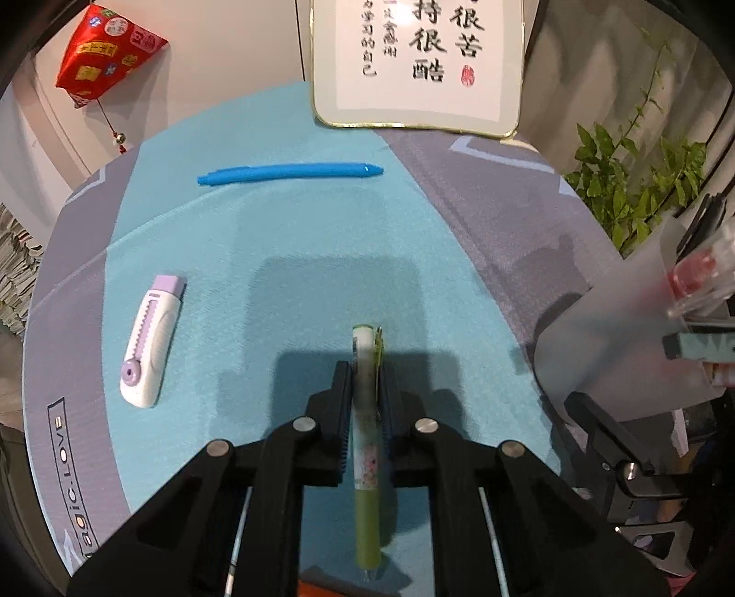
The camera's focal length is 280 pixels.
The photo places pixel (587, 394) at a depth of 0.093 metres.
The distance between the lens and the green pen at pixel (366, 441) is 0.109 metres.
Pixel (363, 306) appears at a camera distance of 0.145 metres.
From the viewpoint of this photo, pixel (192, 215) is 0.171 metres away.
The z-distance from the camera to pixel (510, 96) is 0.187 metres.
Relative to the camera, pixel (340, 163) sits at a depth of 0.182 metres.
